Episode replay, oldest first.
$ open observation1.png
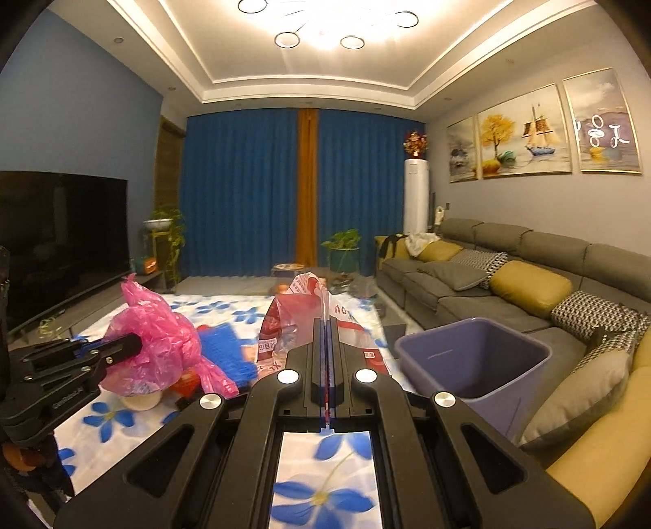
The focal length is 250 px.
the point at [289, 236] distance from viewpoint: 3.44 m
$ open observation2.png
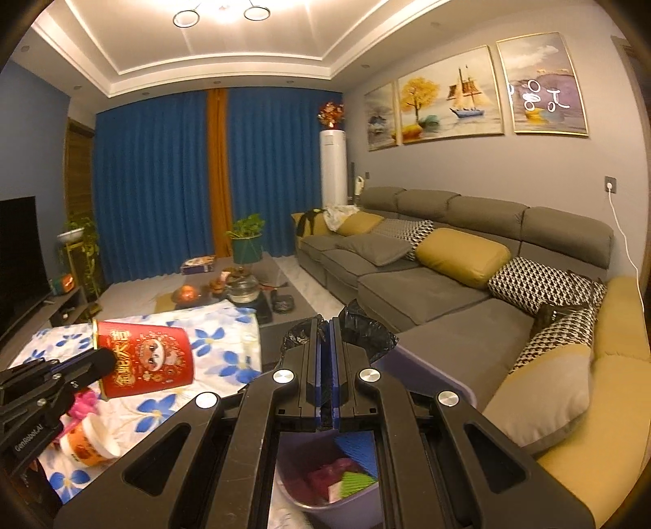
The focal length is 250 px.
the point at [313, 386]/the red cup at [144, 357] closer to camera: the point at [313, 386]
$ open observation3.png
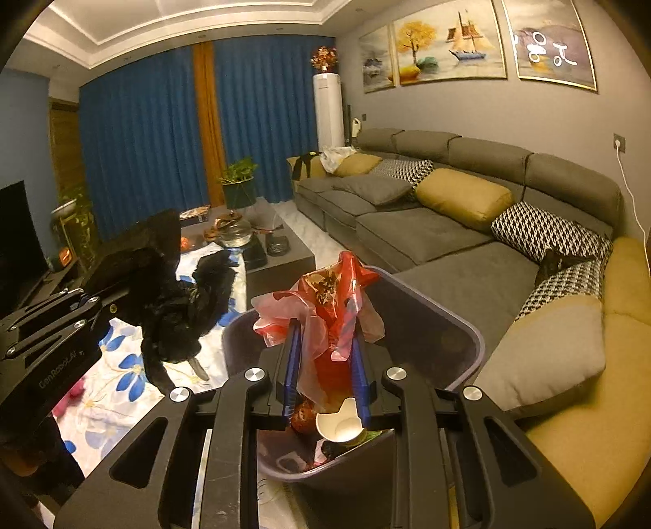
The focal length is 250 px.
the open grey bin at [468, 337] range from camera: 0.21 m
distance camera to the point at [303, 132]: 3.04 m
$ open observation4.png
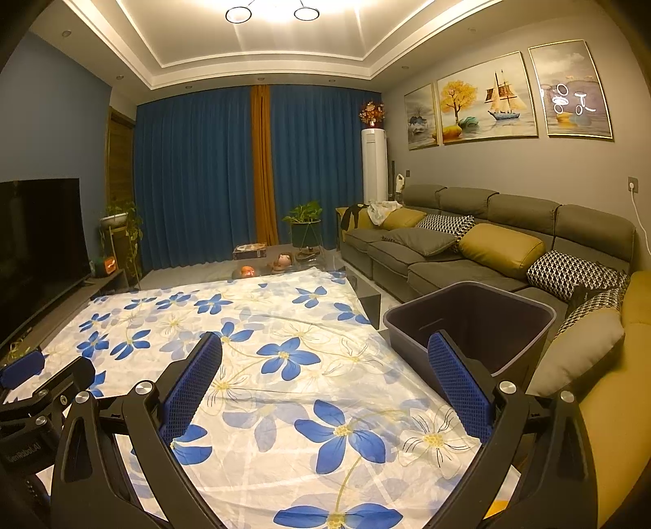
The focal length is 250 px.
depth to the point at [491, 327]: 0.40 m
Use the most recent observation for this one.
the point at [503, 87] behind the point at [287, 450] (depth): 1.09 m
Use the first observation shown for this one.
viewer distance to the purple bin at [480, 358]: 0.44 m
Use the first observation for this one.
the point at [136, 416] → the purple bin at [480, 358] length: 0.65 m
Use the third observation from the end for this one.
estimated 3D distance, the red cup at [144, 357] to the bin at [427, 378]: 0.32 m
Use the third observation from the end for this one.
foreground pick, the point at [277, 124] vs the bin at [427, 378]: the bin at [427, 378]
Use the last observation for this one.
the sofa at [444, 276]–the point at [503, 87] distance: 1.78 m
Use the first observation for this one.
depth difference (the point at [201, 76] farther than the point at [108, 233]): 0.68 m
